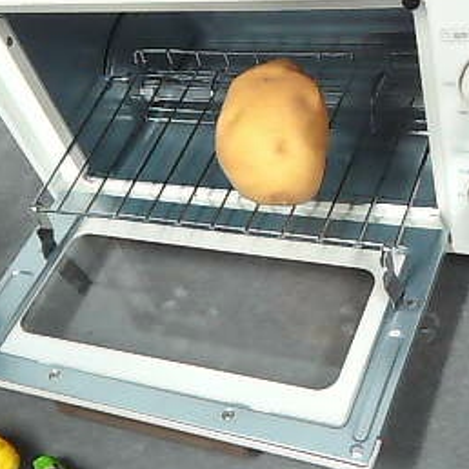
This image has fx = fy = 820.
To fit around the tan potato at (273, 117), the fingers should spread 6.1 centimetres.
